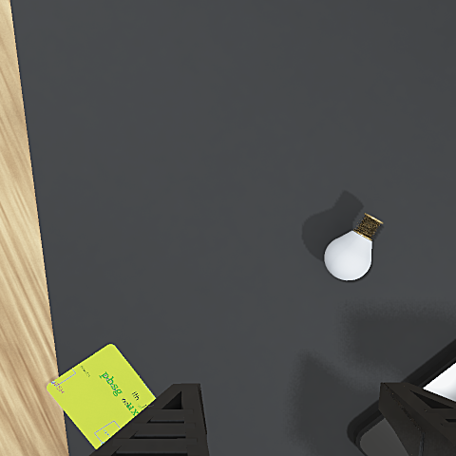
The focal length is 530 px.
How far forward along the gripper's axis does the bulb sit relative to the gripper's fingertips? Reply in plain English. 18.1 cm along the approach axis.
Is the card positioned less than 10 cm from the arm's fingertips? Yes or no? No
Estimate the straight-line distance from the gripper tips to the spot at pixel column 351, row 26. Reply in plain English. Close to 24.0 cm.
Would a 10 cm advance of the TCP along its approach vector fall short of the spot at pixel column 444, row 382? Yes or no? Yes
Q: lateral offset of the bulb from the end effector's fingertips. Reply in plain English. Looks like 7.8 cm right.
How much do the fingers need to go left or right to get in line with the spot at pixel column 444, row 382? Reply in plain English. That's 14.5 cm right.
